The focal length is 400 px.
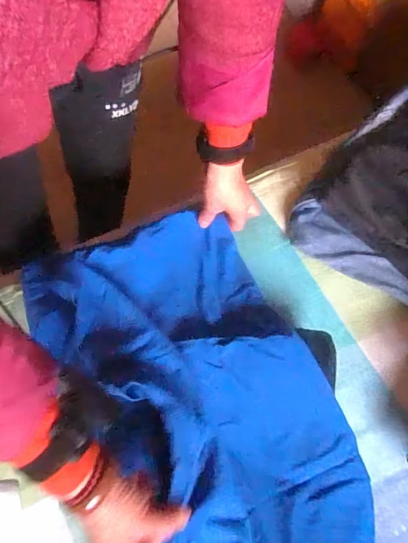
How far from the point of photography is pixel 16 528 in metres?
0.438

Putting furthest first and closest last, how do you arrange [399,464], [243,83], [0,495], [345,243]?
1. [345,243]
2. [399,464]
3. [0,495]
4. [243,83]

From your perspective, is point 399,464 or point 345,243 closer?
point 399,464

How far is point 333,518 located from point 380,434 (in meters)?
0.134

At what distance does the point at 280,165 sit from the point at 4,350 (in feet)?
1.687

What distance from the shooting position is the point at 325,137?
4.902ft

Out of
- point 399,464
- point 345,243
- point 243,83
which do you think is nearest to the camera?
point 243,83

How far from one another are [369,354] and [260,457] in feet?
0.686

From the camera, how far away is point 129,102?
1.944 ft

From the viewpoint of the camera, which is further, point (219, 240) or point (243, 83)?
point (219, 240)

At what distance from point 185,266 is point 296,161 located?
25.6 cm

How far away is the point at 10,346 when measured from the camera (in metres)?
0.283

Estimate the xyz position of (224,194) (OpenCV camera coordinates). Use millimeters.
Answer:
(20, -95, 506)

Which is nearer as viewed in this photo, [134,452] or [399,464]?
[134,452]

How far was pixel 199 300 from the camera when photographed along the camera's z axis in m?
0.536

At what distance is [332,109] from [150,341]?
50.23 inches

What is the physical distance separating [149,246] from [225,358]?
0.184m

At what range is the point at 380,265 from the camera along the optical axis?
1.950 ft

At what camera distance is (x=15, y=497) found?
1.463 feet

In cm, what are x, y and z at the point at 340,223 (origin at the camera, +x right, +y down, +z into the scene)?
(18.5, -6.6, 59.6)

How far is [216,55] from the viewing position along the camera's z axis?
0.374 m

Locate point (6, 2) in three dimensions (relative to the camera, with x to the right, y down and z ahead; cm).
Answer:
(-6.9, -9.4, 13.1)

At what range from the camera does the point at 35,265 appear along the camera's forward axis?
52.9cm
